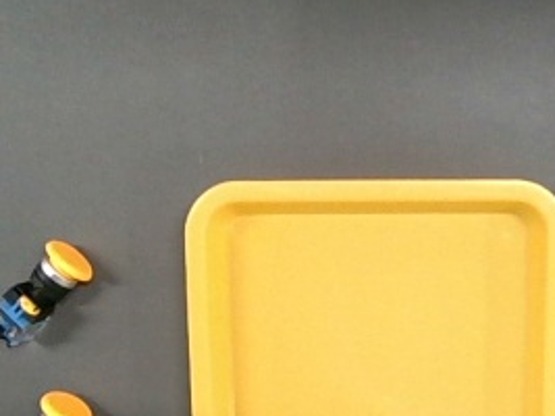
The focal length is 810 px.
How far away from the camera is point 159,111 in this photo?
0.61m

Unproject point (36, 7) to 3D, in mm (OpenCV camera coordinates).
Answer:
(-171, -142, 619)

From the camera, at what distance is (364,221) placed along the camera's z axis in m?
0.59

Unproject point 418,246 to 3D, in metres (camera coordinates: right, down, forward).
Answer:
(0.103, 0.028, 0.581)

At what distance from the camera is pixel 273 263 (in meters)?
0.59

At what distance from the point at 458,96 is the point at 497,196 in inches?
3.06

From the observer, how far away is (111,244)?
2.015 ft

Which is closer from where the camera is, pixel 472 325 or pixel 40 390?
pixel 472 325

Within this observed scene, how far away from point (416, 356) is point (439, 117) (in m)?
0.17

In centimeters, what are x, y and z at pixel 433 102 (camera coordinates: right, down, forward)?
(11.2, -7.4, 58.1)

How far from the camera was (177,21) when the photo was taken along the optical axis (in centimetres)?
60.5

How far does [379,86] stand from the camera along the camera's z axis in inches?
23.06

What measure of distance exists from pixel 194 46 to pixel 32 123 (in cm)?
13.3

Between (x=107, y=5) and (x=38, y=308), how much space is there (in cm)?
22.3

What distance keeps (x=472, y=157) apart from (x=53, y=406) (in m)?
0.36

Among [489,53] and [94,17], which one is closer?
[489,53]

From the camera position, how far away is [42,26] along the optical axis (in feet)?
2.03

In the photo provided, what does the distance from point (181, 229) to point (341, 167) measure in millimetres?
127

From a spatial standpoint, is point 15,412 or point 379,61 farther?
point 15,412

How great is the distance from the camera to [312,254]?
591mm

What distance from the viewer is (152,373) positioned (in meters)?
0.61
